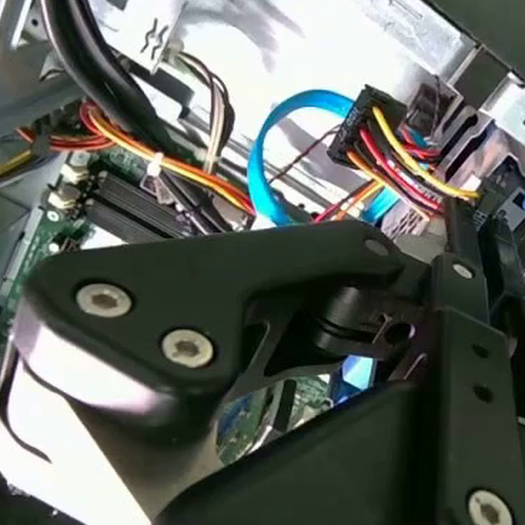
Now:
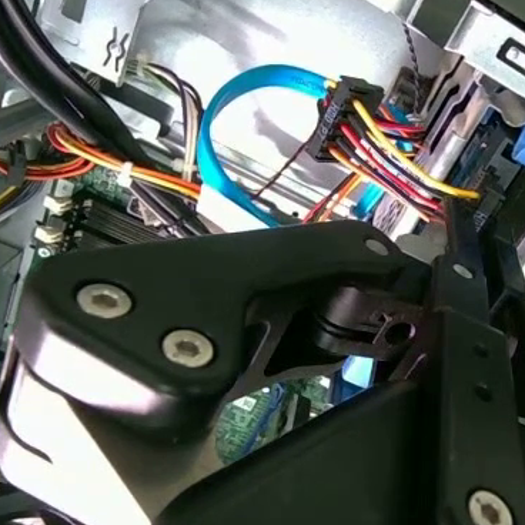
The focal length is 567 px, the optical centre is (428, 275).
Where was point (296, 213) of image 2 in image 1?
[302, 205]
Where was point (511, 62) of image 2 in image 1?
out of view
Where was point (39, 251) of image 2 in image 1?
[48, 214]
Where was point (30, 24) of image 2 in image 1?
[91, 24]
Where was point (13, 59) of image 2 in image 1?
[66, 48]
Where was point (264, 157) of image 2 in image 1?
[277, 148]
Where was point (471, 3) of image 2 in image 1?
[507, 75]
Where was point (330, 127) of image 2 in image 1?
moved
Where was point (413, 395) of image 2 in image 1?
on the gripper
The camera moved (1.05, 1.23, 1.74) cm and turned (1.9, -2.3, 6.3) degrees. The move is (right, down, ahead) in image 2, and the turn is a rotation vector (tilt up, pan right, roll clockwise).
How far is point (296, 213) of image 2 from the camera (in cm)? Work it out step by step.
In image 1: (302, 205)
Lens distortion: small
Without the rotation = (302, 205) rotated by (-1.9, 2.3, -6.3) degrees = (320, 237)
Parallax in x = 320 - 296 = 24 px
Pixels from centre = 320 - 428 = -108 px
Depth = (focal length * move right - pixels from centre * move ahead) / parallax = (567 * 1.05 - (-108) * 1.74) / 24 = (595.35 - (-187.92)) / 24 = 783.27 / 24 = 32.6 cm
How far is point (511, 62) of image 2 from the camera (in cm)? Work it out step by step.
In image 1: out of view, so can't triangulate
Depth ~ 12.7 cm
